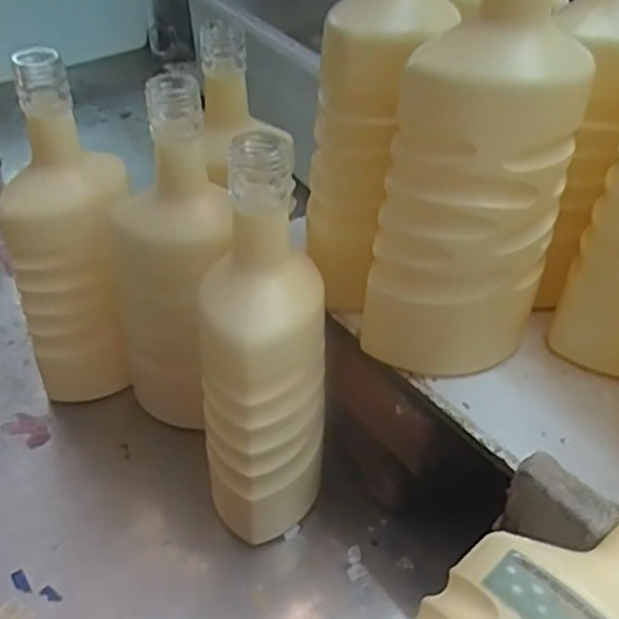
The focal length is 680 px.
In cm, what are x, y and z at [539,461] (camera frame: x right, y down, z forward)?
(10.6, 7.0, 31.4)

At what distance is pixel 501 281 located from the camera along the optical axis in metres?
0.362

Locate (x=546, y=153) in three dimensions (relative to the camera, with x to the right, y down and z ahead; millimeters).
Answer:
(112, -74, 325)

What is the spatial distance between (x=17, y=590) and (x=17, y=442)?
0.126 metres

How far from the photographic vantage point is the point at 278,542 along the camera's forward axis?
0.453m

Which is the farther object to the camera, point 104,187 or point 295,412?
point 104,187

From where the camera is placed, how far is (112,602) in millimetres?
416

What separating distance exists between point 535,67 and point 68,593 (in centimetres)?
39.7

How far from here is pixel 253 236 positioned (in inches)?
14.08

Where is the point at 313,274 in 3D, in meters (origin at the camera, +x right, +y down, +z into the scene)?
(0.002, -0.020, 0.384)

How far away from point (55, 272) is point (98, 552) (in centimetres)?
18.9

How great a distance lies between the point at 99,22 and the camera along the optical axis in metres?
1.049

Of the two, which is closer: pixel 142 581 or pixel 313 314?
pixel 313 314

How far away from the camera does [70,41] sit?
41.92 inches

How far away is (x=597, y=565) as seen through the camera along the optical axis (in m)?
0.271

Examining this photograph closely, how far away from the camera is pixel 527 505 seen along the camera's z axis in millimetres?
310

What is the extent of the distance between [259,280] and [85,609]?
0.755 ft

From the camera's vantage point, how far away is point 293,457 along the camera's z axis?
417 mm

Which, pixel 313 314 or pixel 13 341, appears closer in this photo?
pixel 313 314

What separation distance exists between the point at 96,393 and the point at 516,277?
342 millimetres

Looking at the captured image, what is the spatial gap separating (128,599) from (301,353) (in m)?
0.190

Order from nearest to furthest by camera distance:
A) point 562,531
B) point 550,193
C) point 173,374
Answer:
point 562,531
point 550,193
point 173,374

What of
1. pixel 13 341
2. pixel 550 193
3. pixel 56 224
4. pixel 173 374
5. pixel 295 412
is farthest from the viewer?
pixel 13 341
